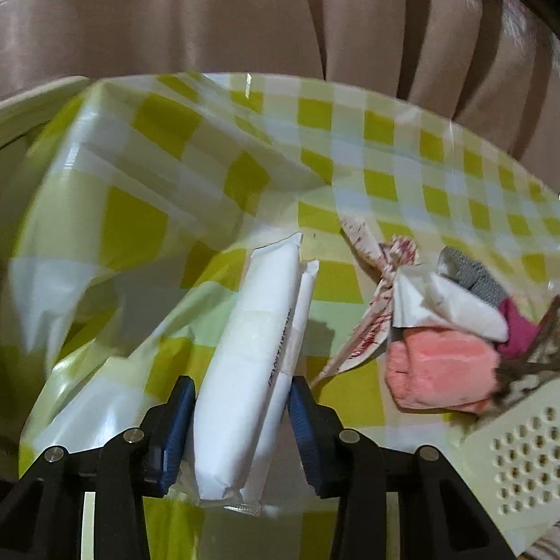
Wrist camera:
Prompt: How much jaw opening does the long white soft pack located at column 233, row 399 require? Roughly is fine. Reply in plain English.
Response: 3 cm or so.

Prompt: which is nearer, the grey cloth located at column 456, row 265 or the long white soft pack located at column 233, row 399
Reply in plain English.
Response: The nearer one is the long white soft pack.

